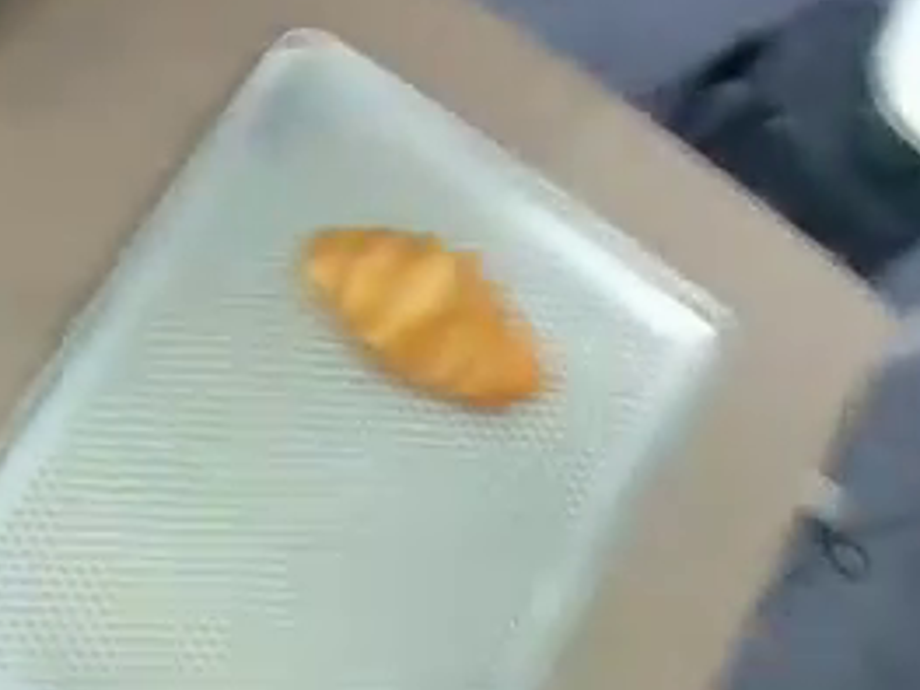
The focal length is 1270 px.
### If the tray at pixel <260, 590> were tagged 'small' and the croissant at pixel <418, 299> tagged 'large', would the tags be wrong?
yes

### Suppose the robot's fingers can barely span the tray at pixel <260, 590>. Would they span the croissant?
yes

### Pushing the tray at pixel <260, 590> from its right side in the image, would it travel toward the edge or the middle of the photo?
the edge

